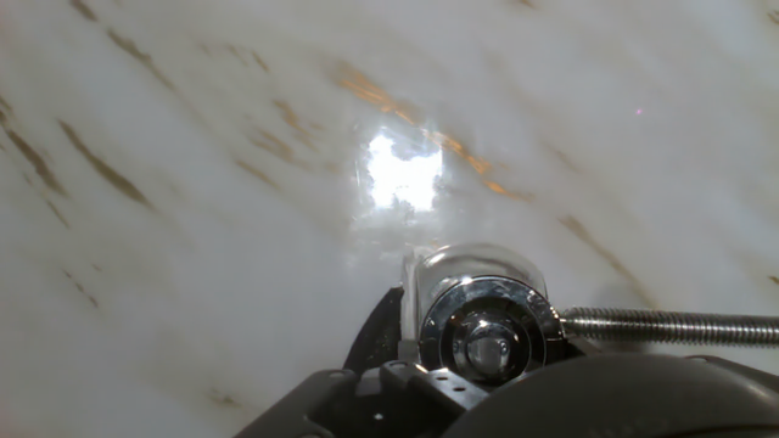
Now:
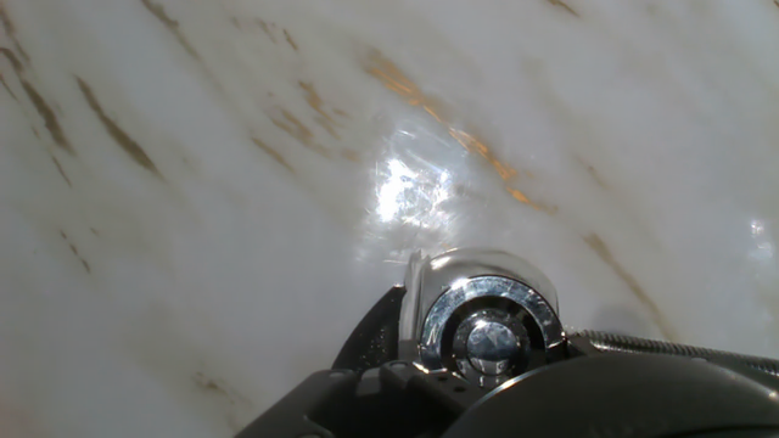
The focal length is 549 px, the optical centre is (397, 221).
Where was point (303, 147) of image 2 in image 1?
[285, 164]
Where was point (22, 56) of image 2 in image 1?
[4, 106]
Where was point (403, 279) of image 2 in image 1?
[399, 280]
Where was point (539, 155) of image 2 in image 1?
[511, 146]
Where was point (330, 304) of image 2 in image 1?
[328, 311]
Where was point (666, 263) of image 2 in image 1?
[642, 236]
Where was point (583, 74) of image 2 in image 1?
[545, 63]
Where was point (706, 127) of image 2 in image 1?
[668, 101]
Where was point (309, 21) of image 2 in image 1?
[276, 40]
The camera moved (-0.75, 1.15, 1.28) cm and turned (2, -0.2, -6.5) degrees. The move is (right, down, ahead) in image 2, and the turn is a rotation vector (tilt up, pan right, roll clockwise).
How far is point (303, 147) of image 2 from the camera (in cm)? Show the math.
In image 1: (285, 164)
Lens distortion: small
Corrected for the turn = (285, 164) rotated by (-2, 0.2, 6.5) degrees = (293, 171)
Disparity in y = 171 - 147 = 24 px
Pixels from centre = 171 - 221 = -50 px
Depth = (focal length * move down - pixels from centre * move ahead) / disparity = (549 * 1.15 - (-50) * 1.28) / 24 = (631.35 - (-64)) / 24 = 695.35 / 24 = 29.0 cm
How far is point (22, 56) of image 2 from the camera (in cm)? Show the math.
In image 1: (4, 106)
Lens distortion: small
Corrected for the turn = (4, 106) rotated by (-2, 0.2, 6.5) degrees = (24, 83)
Disparity in y = 83 - 56 = 27 px
Pixels from centre = 83 - 221 = -138 px
Depth = (focal length * move down - pixels from centre * move ahead) / disparity = (549 * 1.15 - (-138) * 1.28) / 27 = (631.35 - (-176.64)) / 27 = 807.99 / 27 = 29.9 cm
